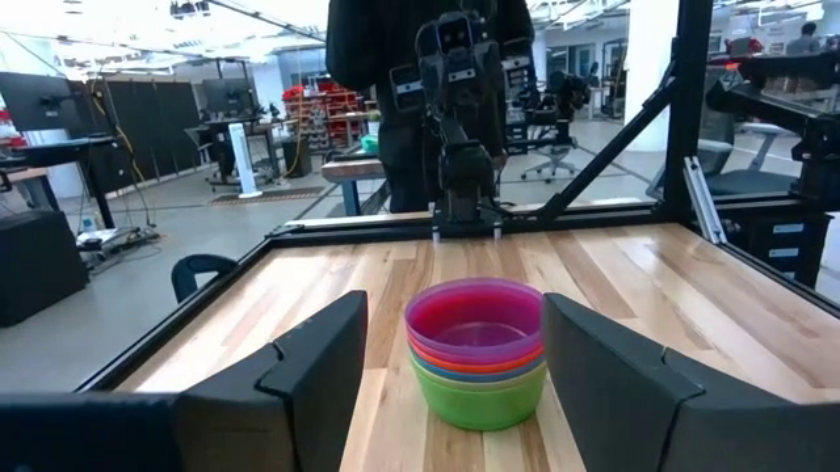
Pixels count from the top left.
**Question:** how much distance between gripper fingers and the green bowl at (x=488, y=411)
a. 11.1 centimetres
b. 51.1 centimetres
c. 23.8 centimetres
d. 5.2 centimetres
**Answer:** c

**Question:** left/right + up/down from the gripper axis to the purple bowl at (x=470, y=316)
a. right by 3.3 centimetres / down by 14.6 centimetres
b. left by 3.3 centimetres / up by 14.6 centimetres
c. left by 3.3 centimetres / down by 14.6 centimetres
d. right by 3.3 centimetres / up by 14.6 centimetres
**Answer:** a

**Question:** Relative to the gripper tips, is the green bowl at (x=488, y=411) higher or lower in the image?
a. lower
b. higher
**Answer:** a

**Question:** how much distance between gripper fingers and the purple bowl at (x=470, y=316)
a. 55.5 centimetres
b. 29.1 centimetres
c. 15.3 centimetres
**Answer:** b

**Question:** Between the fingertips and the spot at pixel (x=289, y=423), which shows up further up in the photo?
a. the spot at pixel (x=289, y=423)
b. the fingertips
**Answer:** b

